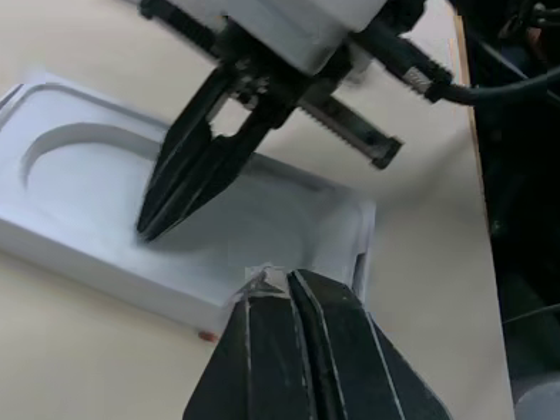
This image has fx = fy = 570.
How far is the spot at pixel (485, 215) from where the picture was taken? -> Around 0.325 meters.
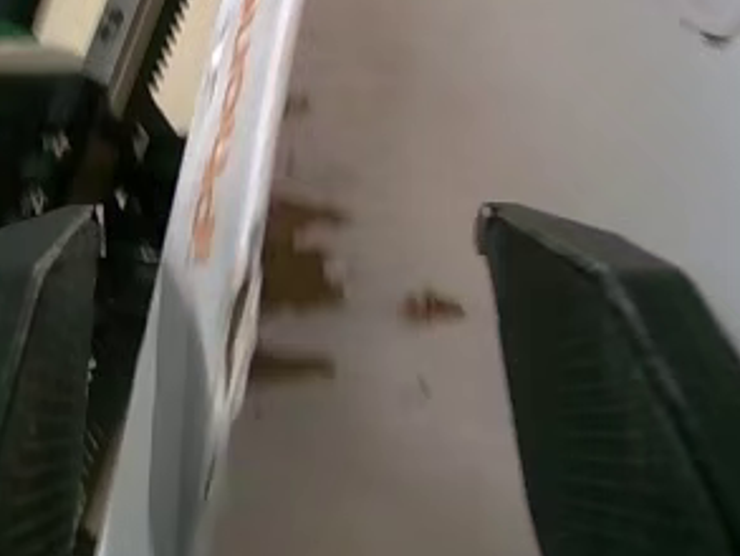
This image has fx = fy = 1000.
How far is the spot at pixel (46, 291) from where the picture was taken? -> Around 0.073 meters.
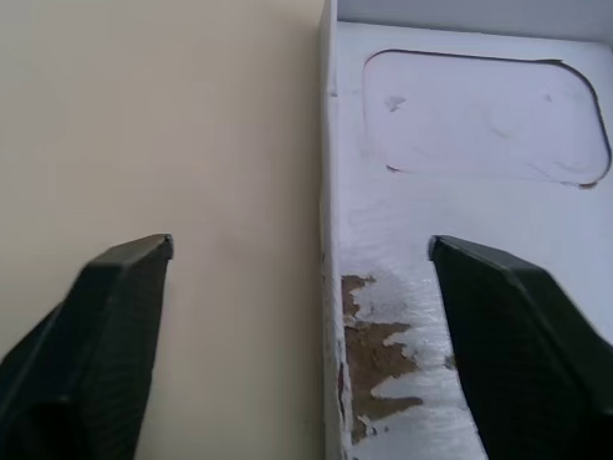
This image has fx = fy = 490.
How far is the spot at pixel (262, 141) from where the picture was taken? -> Around 0.148 meters.
